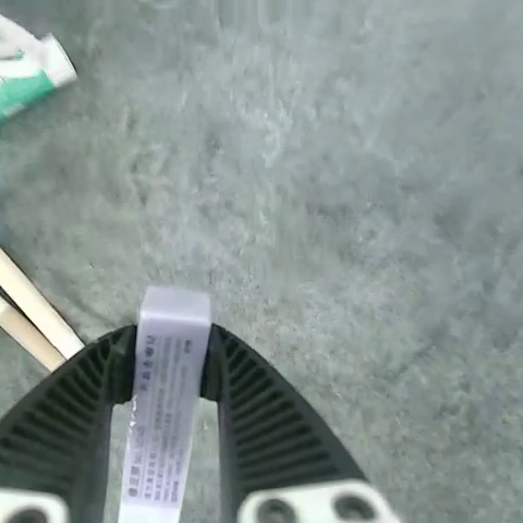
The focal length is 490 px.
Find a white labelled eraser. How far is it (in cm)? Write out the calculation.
Pixel: (161, 425)
Edges: (132, 403), (195, 410)
Span in pixels = √((195 - 132)² + (410 - 403)²) = 63 px
Physical span ≈ 1.6 cm
Distance from the camera = focal length × physical span / span in pixels = 490 × 1.6 / 63 = 12.4 cm
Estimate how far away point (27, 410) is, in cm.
9.5
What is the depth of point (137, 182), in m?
0.26
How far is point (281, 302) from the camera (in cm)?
25.4
